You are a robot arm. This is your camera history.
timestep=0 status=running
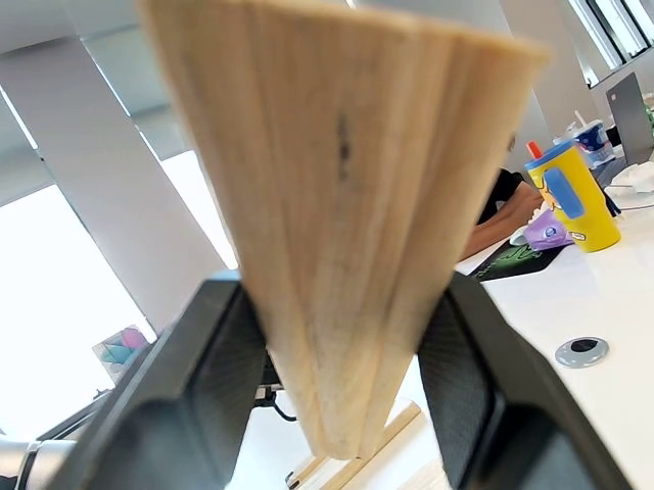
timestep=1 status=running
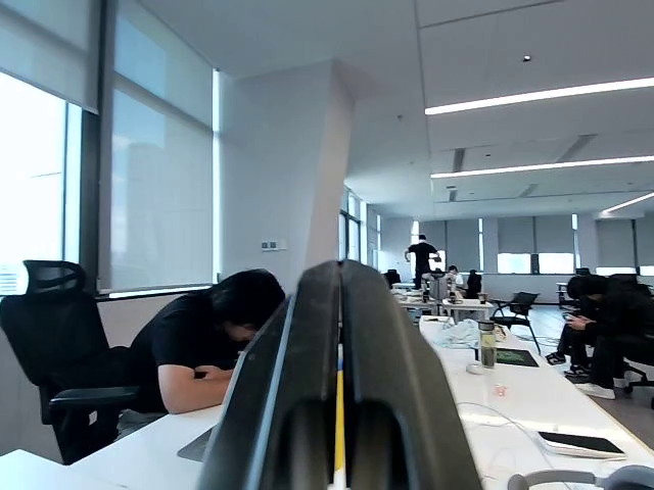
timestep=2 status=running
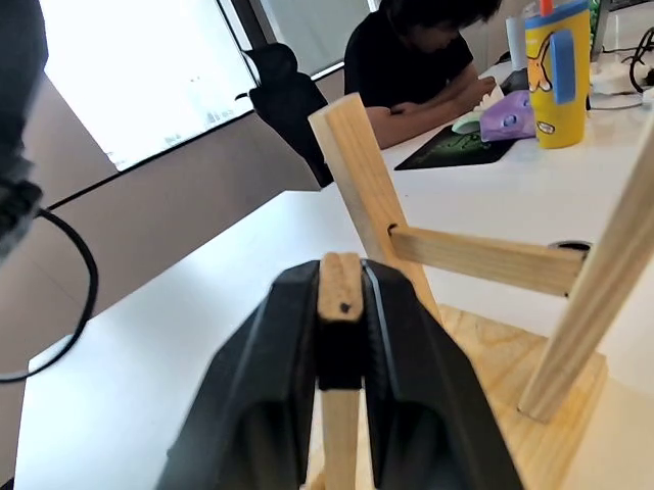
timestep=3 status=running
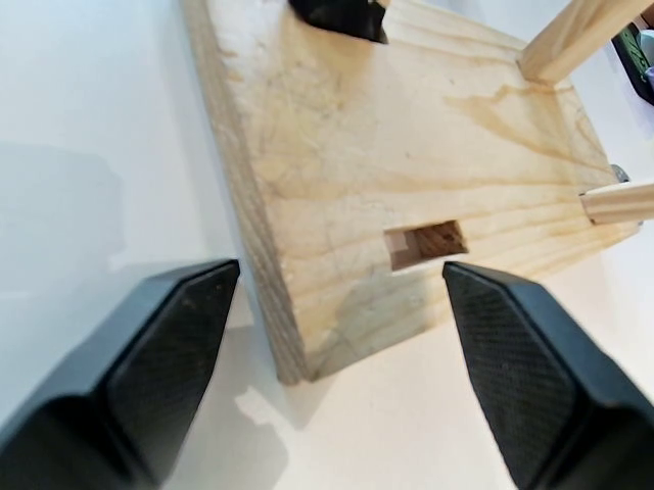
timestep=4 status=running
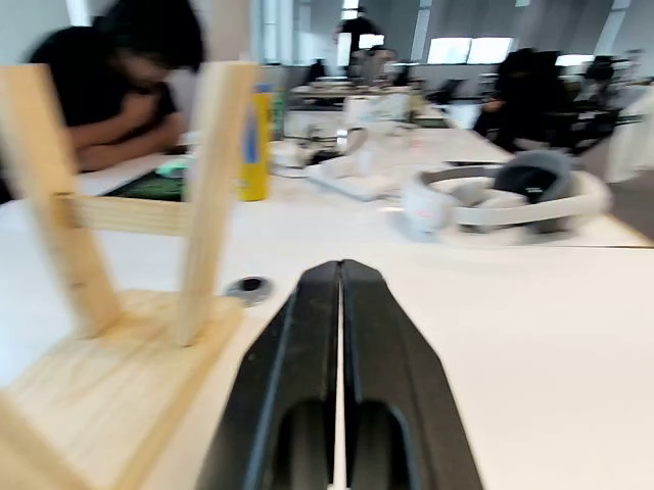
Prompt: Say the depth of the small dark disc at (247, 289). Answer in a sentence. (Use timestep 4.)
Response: The small dark disc at (247, 289) sits 0.378 m from the camera.

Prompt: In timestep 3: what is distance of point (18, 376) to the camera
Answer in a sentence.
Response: The depth of point (18, 376) is 0.072 m.

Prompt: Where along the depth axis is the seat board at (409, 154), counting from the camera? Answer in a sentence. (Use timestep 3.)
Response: The picture puts the seat board at (409, 154) at a depth of 0.119 m.

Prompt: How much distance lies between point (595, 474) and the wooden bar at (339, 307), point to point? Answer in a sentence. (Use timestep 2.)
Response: A string stretched from point (595, 474) to the wooden bar at (339, 307) would measure 0.221 m.

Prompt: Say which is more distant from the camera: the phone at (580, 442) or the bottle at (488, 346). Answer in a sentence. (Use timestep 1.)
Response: Of the phone at (580, 442) and the bottle at (488, 346), the more remote from the camera is the bottle.

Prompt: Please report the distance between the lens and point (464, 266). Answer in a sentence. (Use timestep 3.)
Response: The range from the camera to point (464, 266) is 0.089 m.

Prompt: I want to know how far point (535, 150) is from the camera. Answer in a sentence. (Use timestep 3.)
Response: The range from the camera to point (535, 150) is 0.161 m.

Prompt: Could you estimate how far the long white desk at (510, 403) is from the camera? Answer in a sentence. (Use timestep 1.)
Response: In camera coordinates, the long white desk at (510, 403) has a depth of 0.894 m.

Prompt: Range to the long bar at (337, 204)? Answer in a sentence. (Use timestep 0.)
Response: The distance between the camera and the long bar at (337, 204) comes out to 0.057 m.

